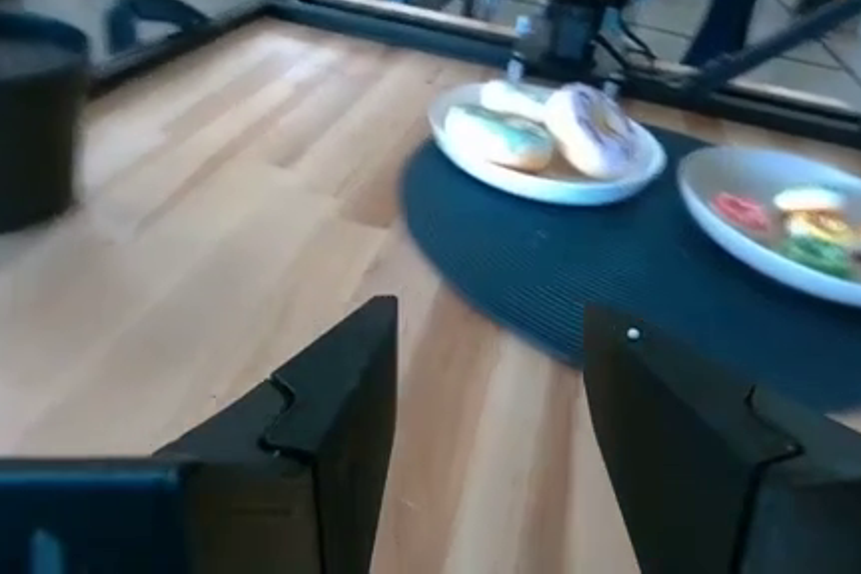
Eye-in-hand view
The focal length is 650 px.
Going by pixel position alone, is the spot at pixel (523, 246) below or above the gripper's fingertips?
Above.
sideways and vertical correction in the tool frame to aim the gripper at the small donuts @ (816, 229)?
Right by 26.1 centimeters, then down by 11.1 centimeters.
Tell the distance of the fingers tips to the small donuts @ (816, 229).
44.8 centimeters.
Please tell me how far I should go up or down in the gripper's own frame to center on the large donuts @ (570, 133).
Down by 5.5 centimeters.
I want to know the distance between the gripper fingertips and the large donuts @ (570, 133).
42.6 centimeters.
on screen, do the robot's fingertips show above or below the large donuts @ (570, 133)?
Below.
